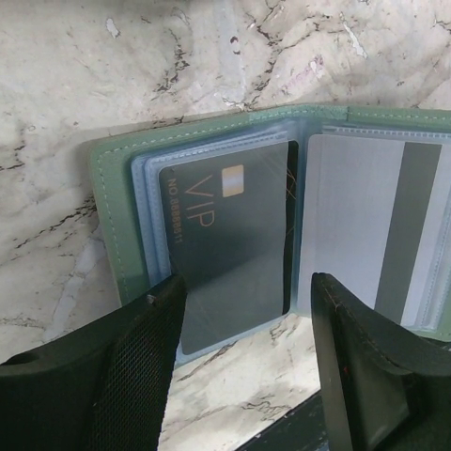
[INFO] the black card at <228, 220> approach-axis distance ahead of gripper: 2 centimetres
